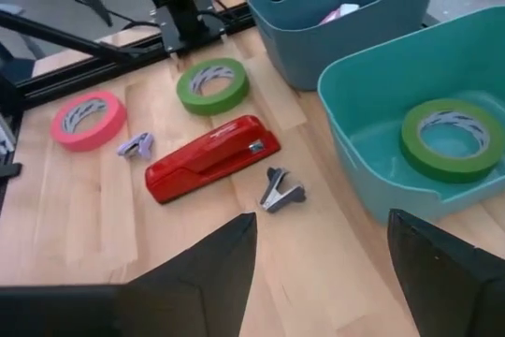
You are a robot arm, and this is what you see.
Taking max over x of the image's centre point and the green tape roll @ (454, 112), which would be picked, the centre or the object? the object
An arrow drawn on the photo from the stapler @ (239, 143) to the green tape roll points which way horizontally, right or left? right
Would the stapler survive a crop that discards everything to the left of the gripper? no
